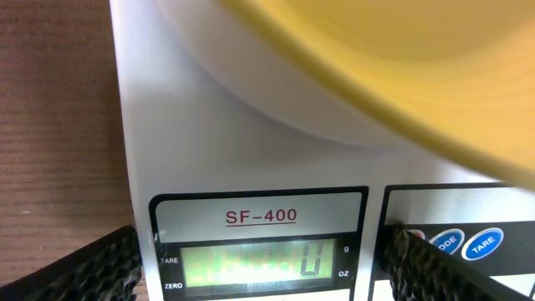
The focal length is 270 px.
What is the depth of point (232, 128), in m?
0.077
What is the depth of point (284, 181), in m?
0.082
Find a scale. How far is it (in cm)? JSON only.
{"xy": [259, 196], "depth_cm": 8.3}
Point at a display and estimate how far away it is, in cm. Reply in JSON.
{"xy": [261, 262], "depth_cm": 9.1}
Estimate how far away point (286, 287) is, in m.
0.096
